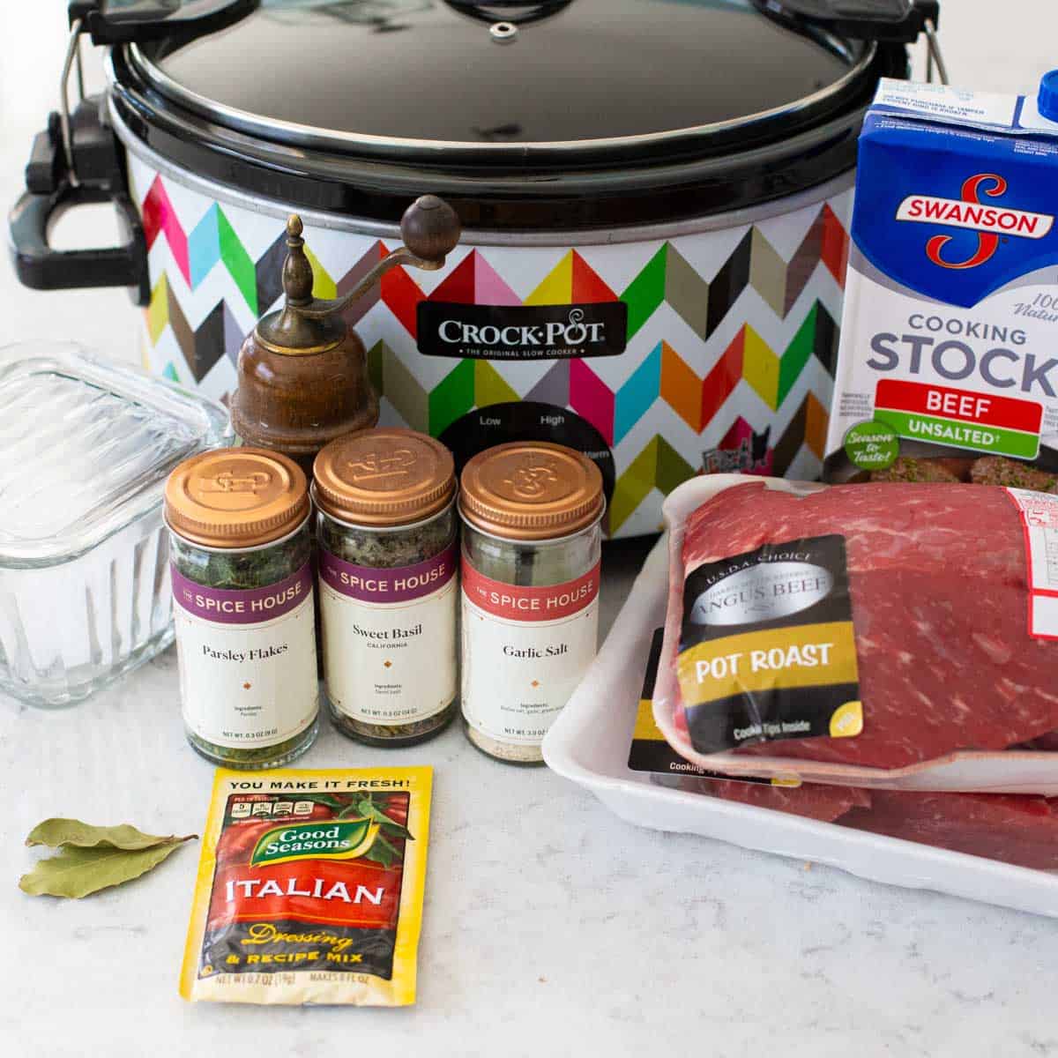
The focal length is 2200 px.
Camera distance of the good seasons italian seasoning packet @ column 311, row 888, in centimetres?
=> Depth: 72.8 centimetres.
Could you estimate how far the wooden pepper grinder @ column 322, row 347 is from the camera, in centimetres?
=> 77.0 centimetres, roughly.
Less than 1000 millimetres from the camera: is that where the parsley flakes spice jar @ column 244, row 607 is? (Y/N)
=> Y.
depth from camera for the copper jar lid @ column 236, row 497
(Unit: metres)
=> 0.731 metres, roughly.
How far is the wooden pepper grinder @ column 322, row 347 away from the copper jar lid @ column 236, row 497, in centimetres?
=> It's about 7.0 centimetres.
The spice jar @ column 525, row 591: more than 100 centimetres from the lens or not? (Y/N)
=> N.
